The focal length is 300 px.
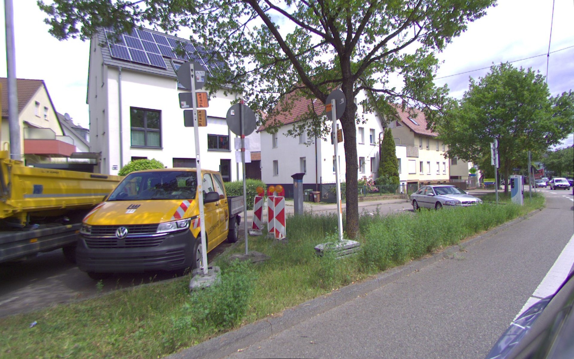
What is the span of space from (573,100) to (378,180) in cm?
1529

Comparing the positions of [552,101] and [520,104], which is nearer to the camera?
[520,104]

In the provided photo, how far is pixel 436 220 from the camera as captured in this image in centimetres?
604

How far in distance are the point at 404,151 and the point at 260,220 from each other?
28.1 m

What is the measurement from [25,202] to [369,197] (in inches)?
960

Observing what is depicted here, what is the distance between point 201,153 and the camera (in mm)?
4328

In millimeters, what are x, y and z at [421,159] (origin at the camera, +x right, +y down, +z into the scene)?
(17644, -2057, 37777)

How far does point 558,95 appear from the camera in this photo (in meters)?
23.4

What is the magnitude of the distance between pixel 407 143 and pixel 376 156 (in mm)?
8826

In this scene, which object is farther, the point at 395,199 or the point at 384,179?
the point at 384,179

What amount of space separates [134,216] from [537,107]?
85.2ft

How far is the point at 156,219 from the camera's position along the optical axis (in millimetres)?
4495

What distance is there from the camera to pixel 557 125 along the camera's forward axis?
2086 centimetres

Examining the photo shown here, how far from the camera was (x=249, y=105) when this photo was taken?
18.3ft

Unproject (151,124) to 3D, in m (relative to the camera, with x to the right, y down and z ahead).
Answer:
(-9.28, -3.46, 20.87)

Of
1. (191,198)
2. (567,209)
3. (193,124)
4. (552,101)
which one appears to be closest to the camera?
(193,124)

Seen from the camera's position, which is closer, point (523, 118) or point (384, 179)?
point (523, 118)

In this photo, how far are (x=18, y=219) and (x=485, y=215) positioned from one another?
10481 mm

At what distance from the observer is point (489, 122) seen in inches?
916

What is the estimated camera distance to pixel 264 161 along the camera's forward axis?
110ft

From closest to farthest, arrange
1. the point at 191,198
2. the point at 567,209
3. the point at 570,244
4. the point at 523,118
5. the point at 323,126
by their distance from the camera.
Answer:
the point at 191,198 → the point at 570,244 → the point at 323,126 → the point at 567,209 → the point at 523,118

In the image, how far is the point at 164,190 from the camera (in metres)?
6.62

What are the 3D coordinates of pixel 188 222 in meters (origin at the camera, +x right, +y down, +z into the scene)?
(-2.50, 1.16, 7.81)
